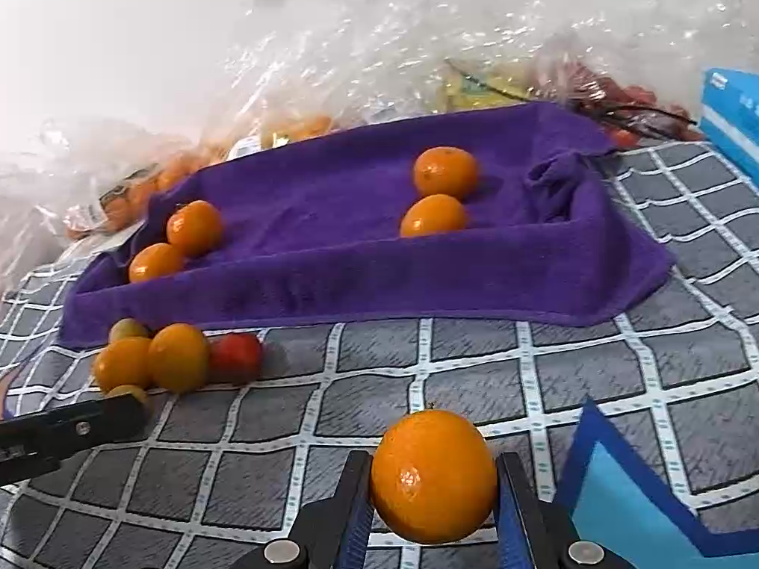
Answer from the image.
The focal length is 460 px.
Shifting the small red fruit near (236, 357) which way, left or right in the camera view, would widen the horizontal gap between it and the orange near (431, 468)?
left
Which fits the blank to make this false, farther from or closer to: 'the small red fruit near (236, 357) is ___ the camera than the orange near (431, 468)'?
closer to
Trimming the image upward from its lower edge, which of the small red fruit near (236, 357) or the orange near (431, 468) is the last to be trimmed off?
the small red fruit
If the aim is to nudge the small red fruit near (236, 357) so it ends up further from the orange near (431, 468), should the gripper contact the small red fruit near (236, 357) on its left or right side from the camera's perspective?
right
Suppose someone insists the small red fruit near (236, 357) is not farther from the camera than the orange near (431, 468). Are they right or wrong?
wrong
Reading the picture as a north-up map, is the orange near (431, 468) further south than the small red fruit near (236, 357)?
yes
